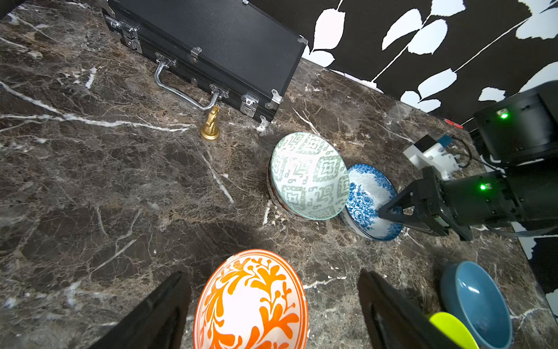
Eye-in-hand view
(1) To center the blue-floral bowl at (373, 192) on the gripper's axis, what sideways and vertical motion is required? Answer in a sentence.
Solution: The in-plane displacement from the gripper axis to the blue-floral bowl at (373, 192) amounts to 0.174 m to the right and 0.100 m down.
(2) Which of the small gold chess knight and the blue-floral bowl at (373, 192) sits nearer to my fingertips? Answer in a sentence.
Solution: Of the small gold chess knight and the blue-floral bowl at (373, 192), the one with less distance to the fingertips is the small gold chess knight.
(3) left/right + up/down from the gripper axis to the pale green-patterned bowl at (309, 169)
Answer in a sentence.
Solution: In gripper coordinates, pointing the fingers straight at the pale green-patterned bowl at (309, 169) calls for a shift of 0.056 m to the right and 0.053 m down.
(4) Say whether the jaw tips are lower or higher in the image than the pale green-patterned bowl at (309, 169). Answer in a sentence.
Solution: The jaw tips are lower in the image.
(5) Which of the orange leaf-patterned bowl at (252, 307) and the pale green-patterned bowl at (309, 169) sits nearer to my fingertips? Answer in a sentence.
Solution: Of the orange leaf-patterned bowl at (252, 307) and the pale green-patterned bowl at (309, 169), the one with less distance to the fingertips is the orange leaf-patterned bowl.
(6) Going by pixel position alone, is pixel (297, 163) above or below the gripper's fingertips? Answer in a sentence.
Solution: Pixel (297, 163) appears above the gripper's fingertips in the photo.
